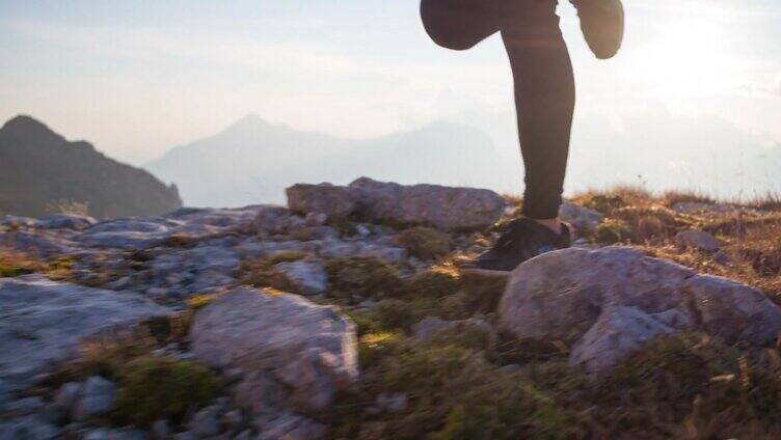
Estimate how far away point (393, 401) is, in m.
1.82
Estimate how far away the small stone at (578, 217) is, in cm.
540.6
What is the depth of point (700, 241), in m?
4.47
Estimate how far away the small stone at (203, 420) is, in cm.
176.7
